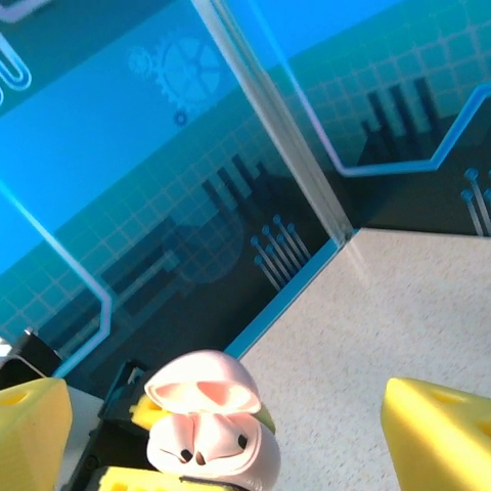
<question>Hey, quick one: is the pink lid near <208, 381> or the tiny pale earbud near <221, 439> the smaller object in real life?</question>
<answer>The tiny pale earbud.</answer>
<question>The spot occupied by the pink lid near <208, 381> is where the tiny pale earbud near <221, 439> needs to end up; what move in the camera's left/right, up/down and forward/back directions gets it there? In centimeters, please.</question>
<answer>0.5 cm to the left / 1.7 cm up / 0.8 cm forward.</answer>
